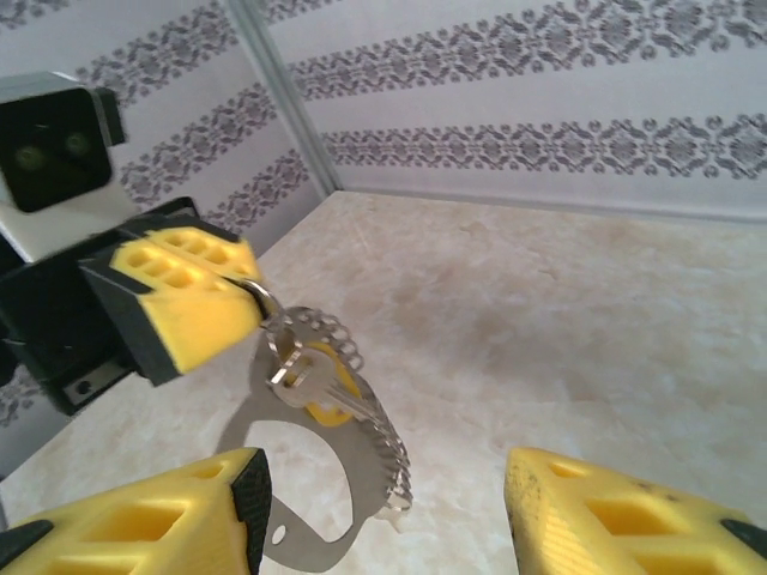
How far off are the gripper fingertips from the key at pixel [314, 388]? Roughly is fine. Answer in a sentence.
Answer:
The key at pixel [314, 388] lies roughly 10 cm from the fingertips.
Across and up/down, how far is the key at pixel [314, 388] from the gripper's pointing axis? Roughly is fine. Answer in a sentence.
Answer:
The sideways and vertical offset from the gripper's axis to the key at pixel [314, 388] is 3 cm left and 4 cm down.
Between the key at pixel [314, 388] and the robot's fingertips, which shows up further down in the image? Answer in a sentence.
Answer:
In the image, the robot's fingertips appear further down.
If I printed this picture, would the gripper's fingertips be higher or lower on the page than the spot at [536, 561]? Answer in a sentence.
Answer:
In the picture, the gripper's fingertips appear higher than the spot at [536, 561].
